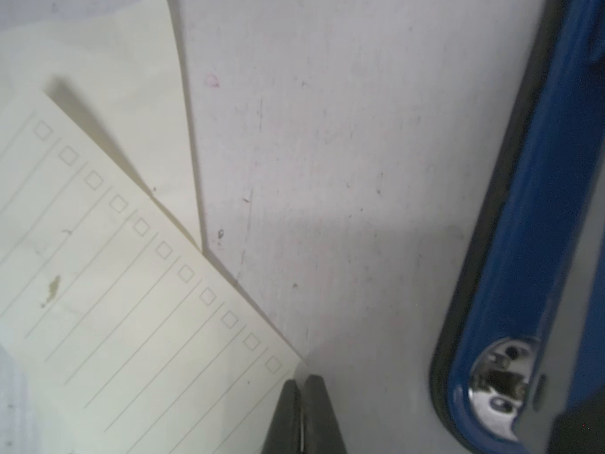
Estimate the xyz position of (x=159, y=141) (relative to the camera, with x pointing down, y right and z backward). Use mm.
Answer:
(-26, -46, -92)

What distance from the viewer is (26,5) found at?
0.089 metres

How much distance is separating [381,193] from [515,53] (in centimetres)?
5.7

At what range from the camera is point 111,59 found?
9.1 centimetres

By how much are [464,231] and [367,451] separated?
0.071 metres

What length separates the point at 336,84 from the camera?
0.311 ft

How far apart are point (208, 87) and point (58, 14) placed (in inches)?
2.18

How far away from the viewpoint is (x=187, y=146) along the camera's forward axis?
93 millimetres

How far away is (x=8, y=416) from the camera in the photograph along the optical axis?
93 mm

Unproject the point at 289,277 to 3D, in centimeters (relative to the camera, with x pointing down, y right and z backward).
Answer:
(1.5, -0.4, -9.5)

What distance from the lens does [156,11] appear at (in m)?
0.091

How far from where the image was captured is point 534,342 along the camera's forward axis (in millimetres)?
95

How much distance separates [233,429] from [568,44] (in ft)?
0.487

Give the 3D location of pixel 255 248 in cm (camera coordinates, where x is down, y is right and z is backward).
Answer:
(0.7, -1.5, -9.5)

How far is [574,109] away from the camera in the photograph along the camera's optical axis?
0.298 ft

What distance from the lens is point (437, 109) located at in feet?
0.315

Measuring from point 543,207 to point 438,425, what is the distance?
0.070 m

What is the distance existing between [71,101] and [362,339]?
0.385 feet
